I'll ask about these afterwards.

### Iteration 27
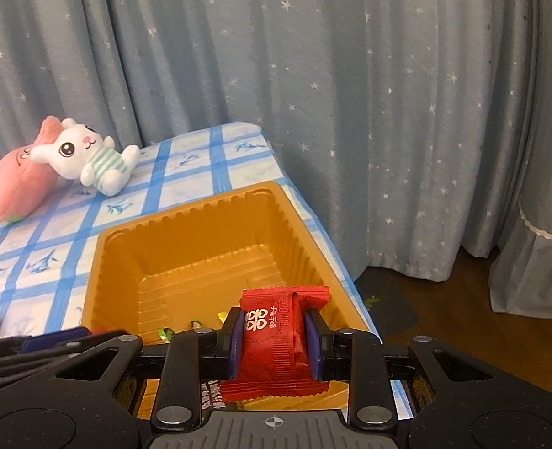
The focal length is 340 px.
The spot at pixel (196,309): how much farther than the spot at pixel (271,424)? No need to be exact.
by 276 mm

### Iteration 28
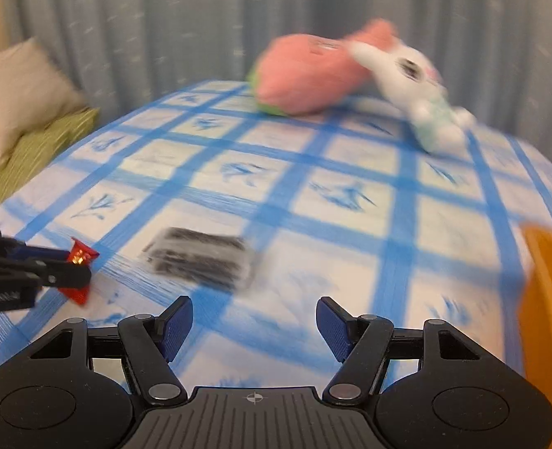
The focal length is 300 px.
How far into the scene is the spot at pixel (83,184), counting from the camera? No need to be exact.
It's 322 mm away.
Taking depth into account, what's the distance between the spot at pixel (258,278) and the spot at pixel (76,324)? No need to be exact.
Close to 154 mm.
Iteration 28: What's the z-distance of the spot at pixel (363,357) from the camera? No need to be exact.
Roughly 71 mm.
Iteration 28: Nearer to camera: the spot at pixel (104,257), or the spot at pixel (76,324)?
Closer: the spot at pixel (76,324)
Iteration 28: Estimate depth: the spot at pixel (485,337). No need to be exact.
The camera is 176 mm from the spot at pixel (485,337).
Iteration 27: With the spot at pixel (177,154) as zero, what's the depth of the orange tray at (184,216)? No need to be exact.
I'd say -297 mm.
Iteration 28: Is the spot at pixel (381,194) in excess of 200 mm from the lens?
yes
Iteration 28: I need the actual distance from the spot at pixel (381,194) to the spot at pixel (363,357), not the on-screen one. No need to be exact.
roughly 255 mm
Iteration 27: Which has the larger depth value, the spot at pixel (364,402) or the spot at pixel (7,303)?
The more distant is the spot at pixel (7,303).
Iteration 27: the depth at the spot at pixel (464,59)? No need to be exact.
It's roughly 765 mm from the lens.
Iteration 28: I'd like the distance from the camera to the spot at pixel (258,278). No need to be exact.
I'd say 222 mm.
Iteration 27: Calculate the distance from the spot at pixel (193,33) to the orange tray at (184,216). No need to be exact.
I'd say 544 mm.
